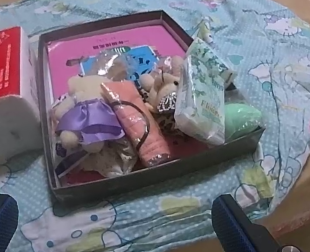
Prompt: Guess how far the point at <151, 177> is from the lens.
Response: 0.251 m

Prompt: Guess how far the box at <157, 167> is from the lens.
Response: 0.242 m

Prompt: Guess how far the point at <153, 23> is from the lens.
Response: 0.466 m

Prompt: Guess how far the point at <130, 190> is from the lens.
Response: 0.255 m

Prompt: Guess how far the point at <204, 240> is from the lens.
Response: 0.252 m

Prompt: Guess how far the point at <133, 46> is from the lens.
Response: 0.426 m

